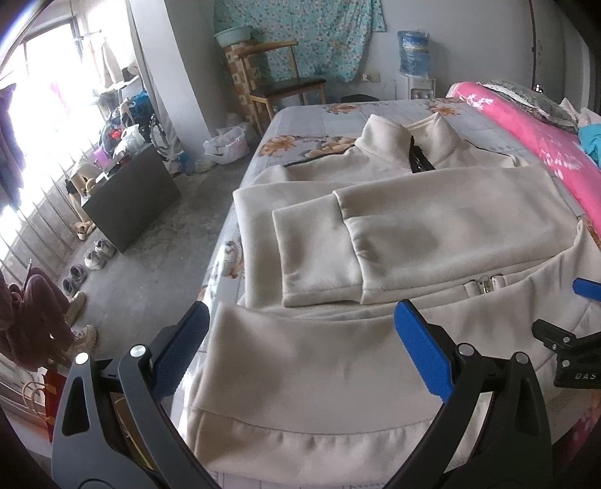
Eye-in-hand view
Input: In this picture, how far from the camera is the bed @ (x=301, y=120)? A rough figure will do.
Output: Around 49cm
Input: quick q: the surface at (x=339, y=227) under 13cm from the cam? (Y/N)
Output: N
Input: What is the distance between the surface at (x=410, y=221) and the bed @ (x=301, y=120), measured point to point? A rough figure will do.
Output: Around 39cm
